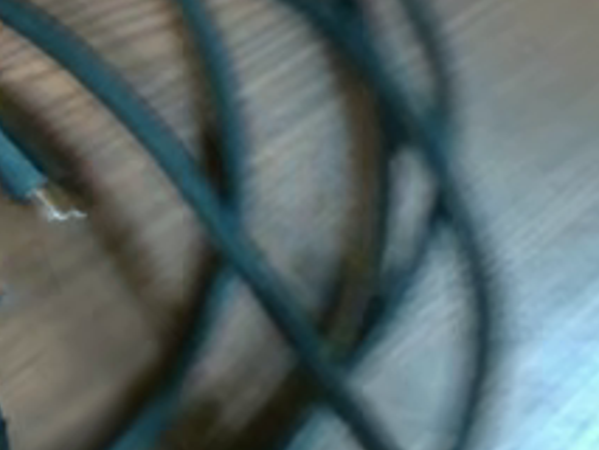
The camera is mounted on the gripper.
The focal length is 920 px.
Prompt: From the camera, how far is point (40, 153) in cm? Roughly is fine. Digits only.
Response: 16

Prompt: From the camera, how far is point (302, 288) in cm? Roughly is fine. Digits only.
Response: 18

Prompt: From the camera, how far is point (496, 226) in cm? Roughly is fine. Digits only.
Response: 20

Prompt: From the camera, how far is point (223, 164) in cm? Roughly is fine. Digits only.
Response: 18

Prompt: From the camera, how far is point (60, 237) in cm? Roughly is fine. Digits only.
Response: 16

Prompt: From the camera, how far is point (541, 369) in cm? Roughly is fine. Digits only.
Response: 20

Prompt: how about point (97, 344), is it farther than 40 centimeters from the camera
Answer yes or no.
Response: No

